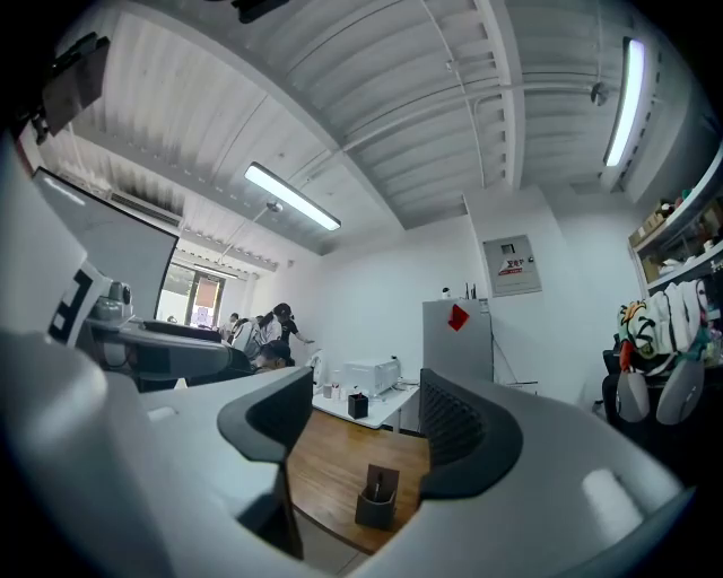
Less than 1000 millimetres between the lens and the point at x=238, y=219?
No
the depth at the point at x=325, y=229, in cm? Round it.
261 centimetres
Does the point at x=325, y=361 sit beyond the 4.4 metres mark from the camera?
No
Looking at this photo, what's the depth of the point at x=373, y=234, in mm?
2522 millimetres
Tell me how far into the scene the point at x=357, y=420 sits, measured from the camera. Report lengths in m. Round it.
0.77 metres
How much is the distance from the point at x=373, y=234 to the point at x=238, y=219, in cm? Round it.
220 centimetres
